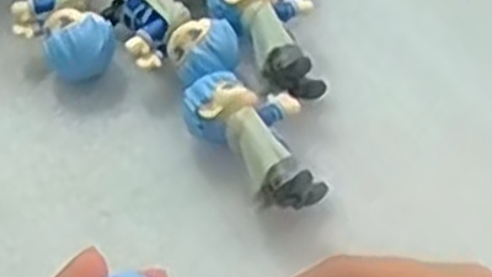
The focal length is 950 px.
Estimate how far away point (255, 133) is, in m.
0.34
